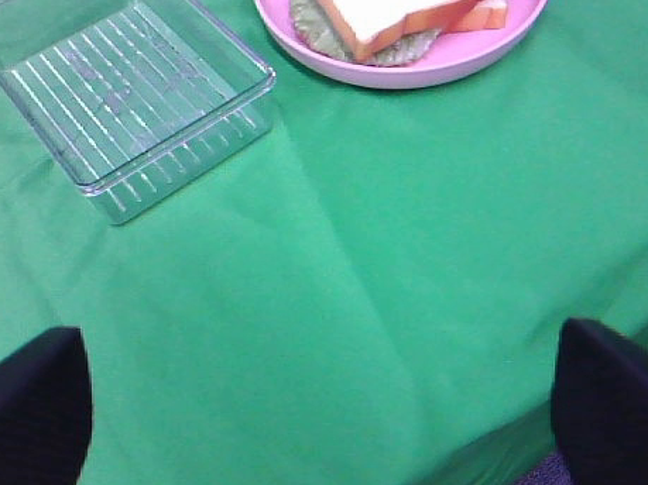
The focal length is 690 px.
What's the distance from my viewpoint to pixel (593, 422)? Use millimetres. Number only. 109
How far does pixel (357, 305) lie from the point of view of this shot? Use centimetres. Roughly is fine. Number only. 38
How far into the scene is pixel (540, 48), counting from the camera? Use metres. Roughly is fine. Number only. 0.47
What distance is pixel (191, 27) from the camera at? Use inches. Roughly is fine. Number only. 19
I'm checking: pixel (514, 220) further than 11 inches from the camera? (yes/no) yes
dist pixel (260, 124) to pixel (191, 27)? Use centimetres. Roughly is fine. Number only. 10
